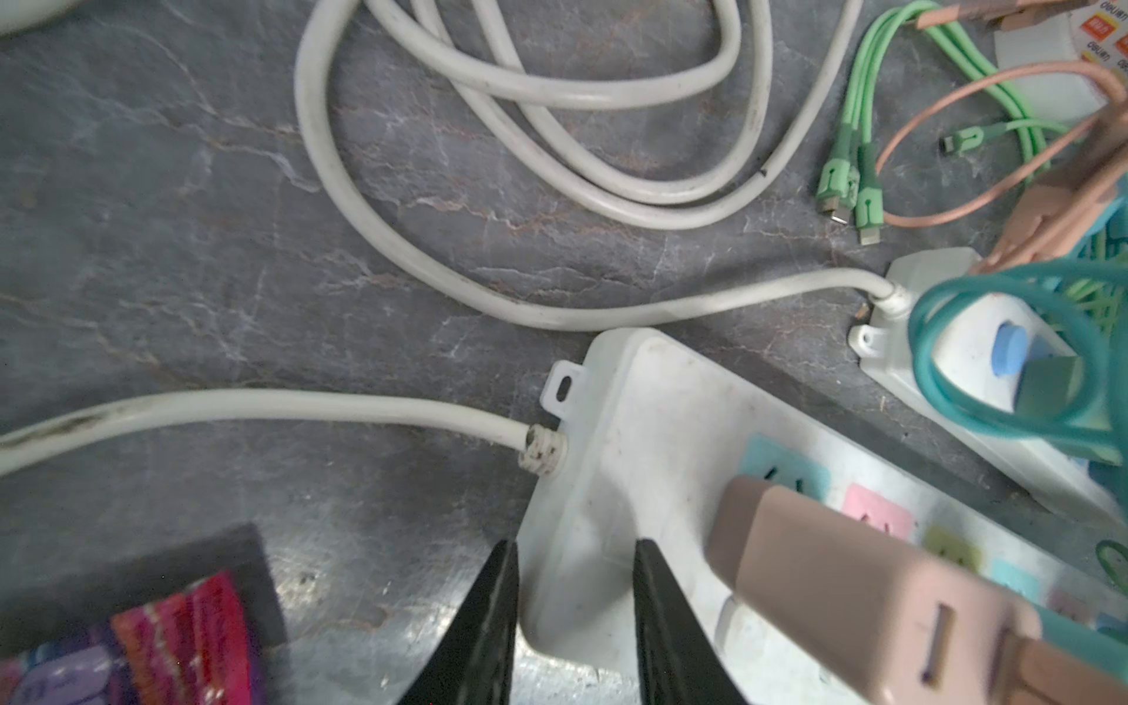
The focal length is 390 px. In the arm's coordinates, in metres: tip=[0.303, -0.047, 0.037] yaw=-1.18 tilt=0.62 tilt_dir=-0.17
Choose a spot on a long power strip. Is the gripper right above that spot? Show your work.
Long power strip: pixel (667, 424)
Spot straight below the gripper: (569, 564)
Offset right in the picture ≈ 0.026 m
Offset up in the picture ≈ 0.031 m
Picture right, in the arm's axes = (cos(yaw), sin(yaw)) = (cos(-1.18), sin(-1.18)) = (0.381, -0.925)
Picture up, in the arm's axes = (-sin(yaw), cos(yaw)) = (0.925, 0.381)
Move = offset right · picture right + offset up · picture up = 0.026 · (0.381, -0.925) + 0.031 · (0.925, 0.381) = (0.039, -0.012) m
Target = tip + move = (0.303, -0.047) + (0.039, -0.012) = (0.342, -0.059) m
Length of the move = √(0.039² + (-0.012)²) = 0.041 m
Lined up (within 0.02 m)? 0.041 ≥ 0.02, so no
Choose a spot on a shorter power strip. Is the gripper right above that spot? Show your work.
Shorter power strip: pixel (1000, 331)
Spot straight below the gripper: (569, 564)
Offset right in the picture ≈ 0.176 m
Offset up in the picture ≈ 0.055 m
Picture right, in the arm's axes = (cos(yaw), sin(yaw)) = (cos(-1.18), sin(-1.18)) = (0.381, -0.925)
Picture up, in the arm's axes = (-sin(yaw), cos(yaw)) = (0.925, 0.381)
Move = offset right · picture right + offset up · picture up = 0.176 · (0.381, -0.925) + 0.055 · (0.925, 0.381) = (0.118, -0.142) m
Target = tip + move = (0.303, -0.047) + (0.118, -0.142) = (0.421, -0.189) m
Length of the move = √(0.118² + (-0.142)²) = 0.185 m
Lined up (within 0.02 m)? 0.185 ≥ 0.02, so no
